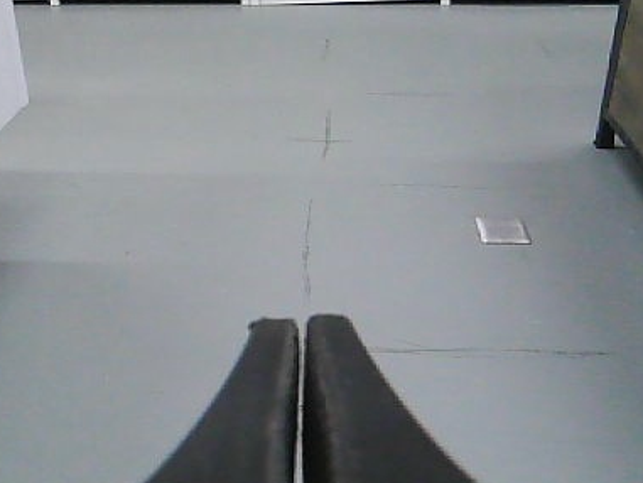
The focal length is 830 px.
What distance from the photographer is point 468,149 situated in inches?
97.40

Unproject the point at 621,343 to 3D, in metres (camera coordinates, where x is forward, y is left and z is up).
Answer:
(1.678, -0.583, -0.196)

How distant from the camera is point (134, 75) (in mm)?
3047

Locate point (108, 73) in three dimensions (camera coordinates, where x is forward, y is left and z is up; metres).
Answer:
(3.048, 0.792, 0.624)

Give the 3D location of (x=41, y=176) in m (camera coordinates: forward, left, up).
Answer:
(2.314, 0.785, 0.182)

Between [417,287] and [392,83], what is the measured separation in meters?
1.294

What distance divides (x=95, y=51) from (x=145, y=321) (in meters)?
1.896

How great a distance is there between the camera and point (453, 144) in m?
2.498

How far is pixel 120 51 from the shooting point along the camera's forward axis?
3.287 meters

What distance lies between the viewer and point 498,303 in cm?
179.2

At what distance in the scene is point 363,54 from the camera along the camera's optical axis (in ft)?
10.590

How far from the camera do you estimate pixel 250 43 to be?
132.23 inches

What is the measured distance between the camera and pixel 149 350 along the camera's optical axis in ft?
5.414

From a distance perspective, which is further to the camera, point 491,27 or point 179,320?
point 491,27

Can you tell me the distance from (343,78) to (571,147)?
35.29 inches

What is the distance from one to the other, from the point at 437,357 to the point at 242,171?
0.929m

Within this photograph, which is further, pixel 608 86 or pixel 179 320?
pixel 608 86

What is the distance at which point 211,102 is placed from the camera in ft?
9.216

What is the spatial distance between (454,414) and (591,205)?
0.903 metres

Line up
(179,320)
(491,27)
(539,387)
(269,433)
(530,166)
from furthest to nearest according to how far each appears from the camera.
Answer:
(491,27) > (530,166) > (179,320) > (539,387) > (269,433)

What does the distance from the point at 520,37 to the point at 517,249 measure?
169.4cm

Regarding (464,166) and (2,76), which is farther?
(464,166)

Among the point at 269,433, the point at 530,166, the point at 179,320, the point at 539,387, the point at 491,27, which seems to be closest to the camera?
the point at 269,433
